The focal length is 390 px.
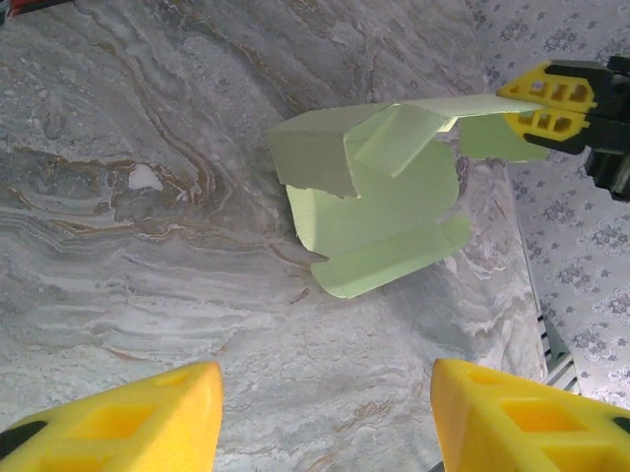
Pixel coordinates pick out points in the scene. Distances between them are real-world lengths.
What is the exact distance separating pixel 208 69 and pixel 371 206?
0.188 metres

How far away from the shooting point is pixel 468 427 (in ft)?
0.233

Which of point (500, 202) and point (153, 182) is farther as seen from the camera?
point (500, 202)

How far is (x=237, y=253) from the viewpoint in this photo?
29.1 cm

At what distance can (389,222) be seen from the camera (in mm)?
390

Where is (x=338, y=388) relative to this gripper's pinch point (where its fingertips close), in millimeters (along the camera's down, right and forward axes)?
(95, 14, 236)

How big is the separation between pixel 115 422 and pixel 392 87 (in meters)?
0.465

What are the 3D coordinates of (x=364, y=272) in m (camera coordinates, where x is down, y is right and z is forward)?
(0.033, 0.041, 0.351)

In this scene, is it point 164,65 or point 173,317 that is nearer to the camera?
point 173,317

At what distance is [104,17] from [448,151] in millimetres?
337

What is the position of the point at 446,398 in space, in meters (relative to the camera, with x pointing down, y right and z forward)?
(0.035, 0.027, 0.083)

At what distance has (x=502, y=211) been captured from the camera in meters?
0.601

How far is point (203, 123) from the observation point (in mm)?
291

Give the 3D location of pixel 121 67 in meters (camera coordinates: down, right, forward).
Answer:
(-0.115, -0.134, 0.258)

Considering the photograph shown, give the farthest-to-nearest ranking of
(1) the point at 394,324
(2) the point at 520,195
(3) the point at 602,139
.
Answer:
(2) the point at 520,195, (1) the point at 394,324, (3) the point at 602,139

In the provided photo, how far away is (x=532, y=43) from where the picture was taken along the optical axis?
693 millimetres

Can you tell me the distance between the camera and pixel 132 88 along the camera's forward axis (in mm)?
261

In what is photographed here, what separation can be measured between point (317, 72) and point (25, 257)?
0.965ft

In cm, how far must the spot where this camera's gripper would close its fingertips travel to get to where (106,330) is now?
18.4

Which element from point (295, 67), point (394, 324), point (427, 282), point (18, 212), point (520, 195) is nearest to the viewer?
point (18, 212)

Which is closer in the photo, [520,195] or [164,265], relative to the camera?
[164,265]

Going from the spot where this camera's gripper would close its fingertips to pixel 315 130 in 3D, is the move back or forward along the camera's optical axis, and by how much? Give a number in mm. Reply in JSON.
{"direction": "forward", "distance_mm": 150}

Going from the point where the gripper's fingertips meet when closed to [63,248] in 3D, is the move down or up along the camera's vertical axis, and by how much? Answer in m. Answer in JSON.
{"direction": "up", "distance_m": 0.028}

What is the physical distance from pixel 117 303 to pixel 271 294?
4.34 inches

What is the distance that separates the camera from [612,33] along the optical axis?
60.5 centimetres

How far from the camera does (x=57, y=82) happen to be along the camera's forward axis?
0.232 metres

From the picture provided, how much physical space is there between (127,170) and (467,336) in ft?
1.362
